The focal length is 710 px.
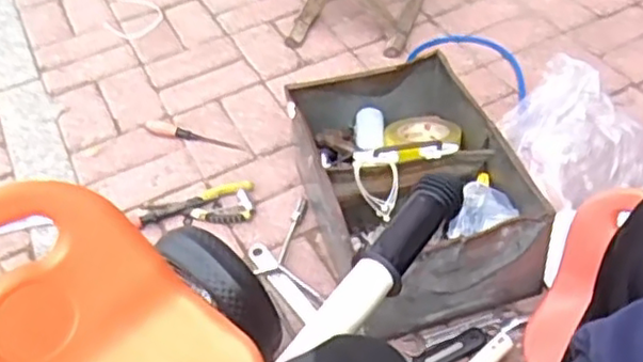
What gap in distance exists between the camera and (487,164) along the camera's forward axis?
3.500 ft

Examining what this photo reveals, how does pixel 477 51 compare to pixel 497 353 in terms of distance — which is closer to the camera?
pixel 497 353

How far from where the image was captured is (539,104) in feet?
3.855

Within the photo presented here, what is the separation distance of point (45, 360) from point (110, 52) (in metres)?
1.012

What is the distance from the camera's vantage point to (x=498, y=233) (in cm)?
89.5

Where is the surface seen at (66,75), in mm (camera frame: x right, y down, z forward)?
(-515, -214, 1451)

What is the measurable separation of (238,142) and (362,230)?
0.326m

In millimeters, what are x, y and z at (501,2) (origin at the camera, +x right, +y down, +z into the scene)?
(382, -378, 1497)

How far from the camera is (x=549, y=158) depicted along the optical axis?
109.9cm

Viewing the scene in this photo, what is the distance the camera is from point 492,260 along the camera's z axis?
2.996ft

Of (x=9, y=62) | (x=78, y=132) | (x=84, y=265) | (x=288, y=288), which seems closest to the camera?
(x=84, y=265)

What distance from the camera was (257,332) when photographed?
84.8cm

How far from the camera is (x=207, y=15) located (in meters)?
1.569

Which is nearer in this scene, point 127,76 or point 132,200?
point 132,200

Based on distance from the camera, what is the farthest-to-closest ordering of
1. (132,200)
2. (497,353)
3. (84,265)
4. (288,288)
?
(132,200) > (288,288) > (497,353) > (84,265)

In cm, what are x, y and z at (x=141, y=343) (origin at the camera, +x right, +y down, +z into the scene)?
(-15.9, 14.3, 63.6)

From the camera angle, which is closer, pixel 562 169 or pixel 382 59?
pixel 562 169

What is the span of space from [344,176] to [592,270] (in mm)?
360

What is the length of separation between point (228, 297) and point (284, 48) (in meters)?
0.732

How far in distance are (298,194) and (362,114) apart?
172 millimetres

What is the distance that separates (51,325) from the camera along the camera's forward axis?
0.603 metres

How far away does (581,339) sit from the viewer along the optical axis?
373mm

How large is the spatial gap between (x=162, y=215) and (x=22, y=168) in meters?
0.317
